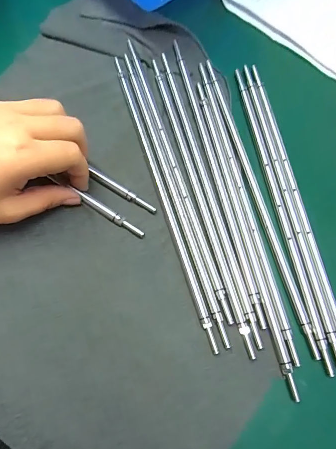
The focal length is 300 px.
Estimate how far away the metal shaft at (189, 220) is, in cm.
26.3
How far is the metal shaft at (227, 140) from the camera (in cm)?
25.0
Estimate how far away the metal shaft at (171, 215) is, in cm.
25.8
